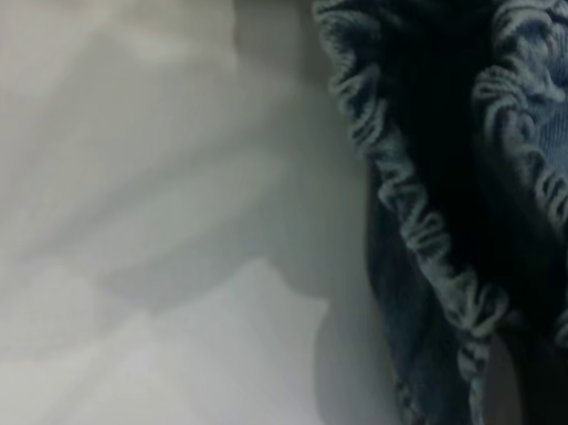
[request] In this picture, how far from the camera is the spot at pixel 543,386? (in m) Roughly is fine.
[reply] ~0.10 meters
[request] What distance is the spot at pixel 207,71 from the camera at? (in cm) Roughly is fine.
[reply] ~14 centimeters
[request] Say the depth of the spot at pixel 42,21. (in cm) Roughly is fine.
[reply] ~12 centimeters
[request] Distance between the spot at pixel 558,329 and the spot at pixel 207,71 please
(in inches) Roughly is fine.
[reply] ~3 inches
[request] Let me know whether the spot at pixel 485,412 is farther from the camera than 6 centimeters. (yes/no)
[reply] yes
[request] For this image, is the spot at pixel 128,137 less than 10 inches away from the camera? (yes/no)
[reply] yes
